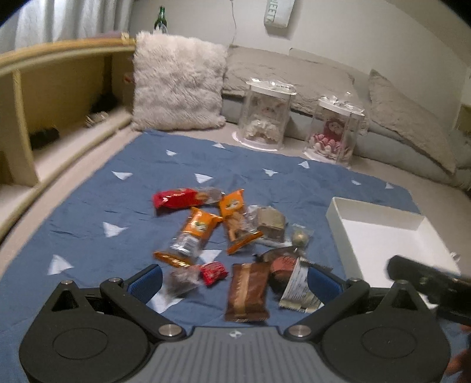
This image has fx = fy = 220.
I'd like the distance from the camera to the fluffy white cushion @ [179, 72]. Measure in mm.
Roughly 575 mm.
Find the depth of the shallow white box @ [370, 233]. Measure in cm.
Roughly 42.2 cm.
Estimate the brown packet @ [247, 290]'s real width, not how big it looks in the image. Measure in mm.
Roughly 47 mm.
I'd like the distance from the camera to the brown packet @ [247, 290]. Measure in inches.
Roughly 10.4 in.
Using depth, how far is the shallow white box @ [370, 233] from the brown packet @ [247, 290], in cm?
Roughly 33.0 cm.
